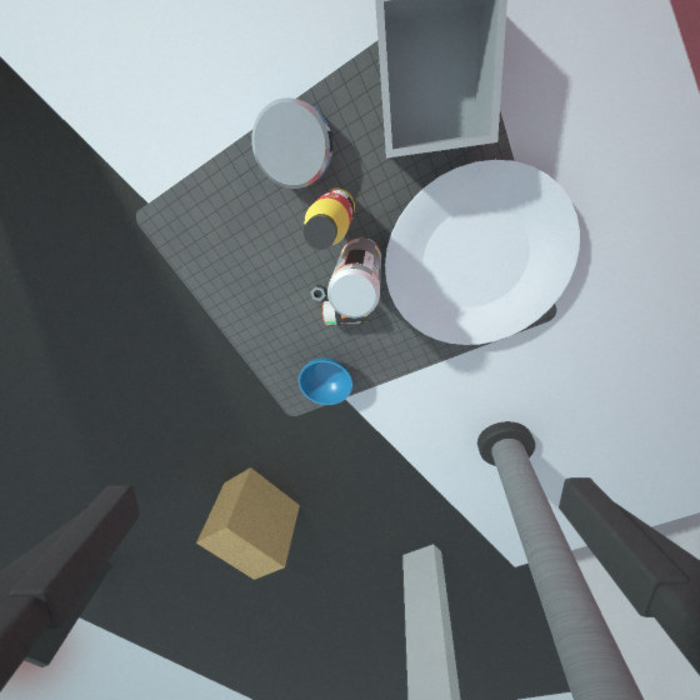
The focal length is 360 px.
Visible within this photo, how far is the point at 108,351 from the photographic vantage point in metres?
1.72

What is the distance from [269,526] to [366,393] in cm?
169.0

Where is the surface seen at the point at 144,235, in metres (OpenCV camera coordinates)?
(-0.812, -0.452, 1.410)

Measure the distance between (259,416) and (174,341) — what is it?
55.3 centimetres

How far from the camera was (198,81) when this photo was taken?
0.39 metres

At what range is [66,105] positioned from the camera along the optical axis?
412 mm

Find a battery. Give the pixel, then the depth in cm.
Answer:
(336, 318), 48.5 cm

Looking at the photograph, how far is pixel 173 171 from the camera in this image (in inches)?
17.27

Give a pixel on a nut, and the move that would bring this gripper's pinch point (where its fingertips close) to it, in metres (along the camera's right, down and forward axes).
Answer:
(318, 296), offset (-0.045, -0.112, 0.410)

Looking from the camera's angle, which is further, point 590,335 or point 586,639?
point 590,335

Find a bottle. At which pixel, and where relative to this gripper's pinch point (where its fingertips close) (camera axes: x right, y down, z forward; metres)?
(329, 213), offset (-0.019, -0.167, 0.246)

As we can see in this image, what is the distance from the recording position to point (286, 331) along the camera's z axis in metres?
0.54

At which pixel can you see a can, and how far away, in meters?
[356, 279], 0.348 meters

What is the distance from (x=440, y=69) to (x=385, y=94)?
0.09 m

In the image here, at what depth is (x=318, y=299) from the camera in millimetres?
498

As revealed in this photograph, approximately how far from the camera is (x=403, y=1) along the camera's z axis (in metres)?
0.29

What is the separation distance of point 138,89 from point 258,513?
1.95m

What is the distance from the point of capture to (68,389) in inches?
73.86

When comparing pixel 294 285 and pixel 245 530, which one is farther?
pixel 245 530

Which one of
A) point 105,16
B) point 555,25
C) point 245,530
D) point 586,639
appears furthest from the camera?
point 245,530

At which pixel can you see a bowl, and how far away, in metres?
(325,381), 0.578 metres

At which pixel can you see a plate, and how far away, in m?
(483, 251), 0.451 m

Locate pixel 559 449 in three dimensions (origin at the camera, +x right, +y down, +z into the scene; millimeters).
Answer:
(360, 171, 613)
